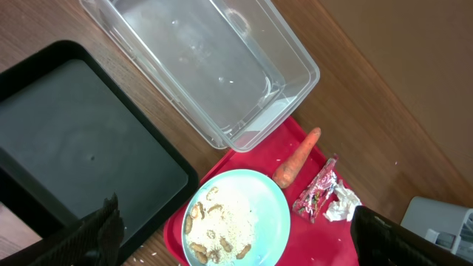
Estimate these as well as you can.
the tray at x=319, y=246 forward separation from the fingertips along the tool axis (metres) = 0.24
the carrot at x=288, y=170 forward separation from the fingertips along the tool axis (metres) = 0.27
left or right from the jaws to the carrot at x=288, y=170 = right
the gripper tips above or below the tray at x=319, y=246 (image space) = above
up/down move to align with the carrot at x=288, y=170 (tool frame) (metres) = down by 0.16
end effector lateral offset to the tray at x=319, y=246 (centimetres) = right by 16
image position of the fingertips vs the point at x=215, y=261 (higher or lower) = higher
